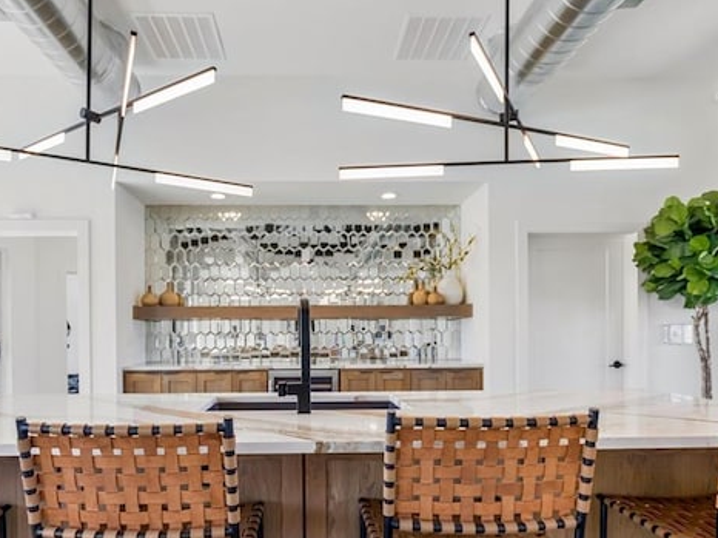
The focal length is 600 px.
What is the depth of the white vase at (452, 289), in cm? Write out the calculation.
Edge pixels: (450, 271), (450, 305)
Actual size: about 28.2 cm
Size in the image = 305 - 271 = 34 px
Depth = focal length * actual size / size in the image = 600 * 28.2 / 34 = 497.6 cm
